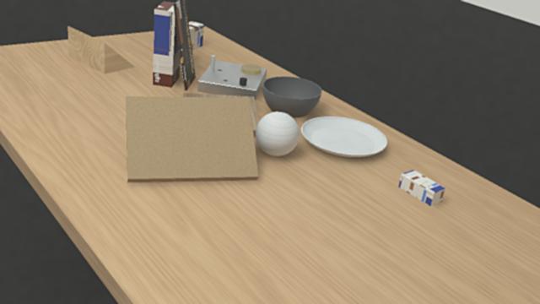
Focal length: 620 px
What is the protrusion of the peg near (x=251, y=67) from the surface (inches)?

0.3

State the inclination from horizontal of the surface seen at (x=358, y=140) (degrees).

0

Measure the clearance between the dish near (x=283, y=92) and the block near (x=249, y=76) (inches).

0.7

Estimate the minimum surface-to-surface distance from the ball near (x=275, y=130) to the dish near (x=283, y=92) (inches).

3.6

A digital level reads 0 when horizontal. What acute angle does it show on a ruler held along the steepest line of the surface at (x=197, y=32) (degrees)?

89

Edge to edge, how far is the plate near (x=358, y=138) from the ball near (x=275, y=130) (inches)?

1.0

